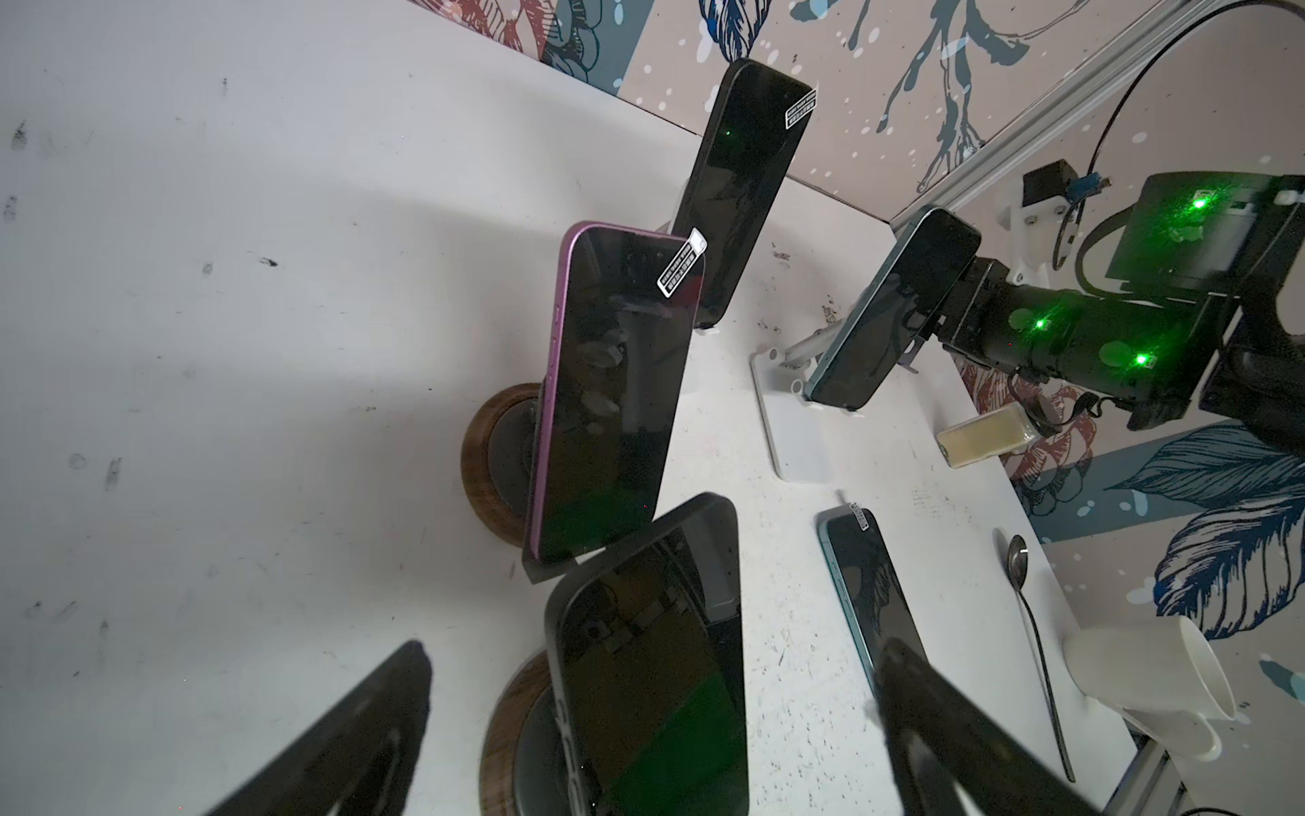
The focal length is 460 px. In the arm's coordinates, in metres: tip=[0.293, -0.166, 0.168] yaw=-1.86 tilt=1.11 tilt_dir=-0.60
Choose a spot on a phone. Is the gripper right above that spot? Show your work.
Phone: at (657, 670)
Spot straight below the gripper: (583, 666)
Gap right in the picture ≈ 0.029 m
Gap up in the picture ≈ 0.000 m
Picture right, in the arm's axes = (cos(yaw), sin(yaw)) = (cos(-1.86), sin(-1.86)) = (-0.285, -0.958)
Picture up, in the arm's axes = (-sin(yaw), cos(yaw)) = (0.958, -0.285)
Move = gap right × picture right + gap up × picture up = 0.029 × (-0.285, -0.958) + 0.000 × (0.958, -0.285) = (-0.008, -0.028) m
New position = tip + move = (0.293, -0.166) + (-0.008, -0.028) = (0.285, -0.194) m
Distance to move = √((-0.008)² + (-0.028)²) = 0.029 m
Lined up (within 0.02 m)? 0.029 ≥ 0.02, so no
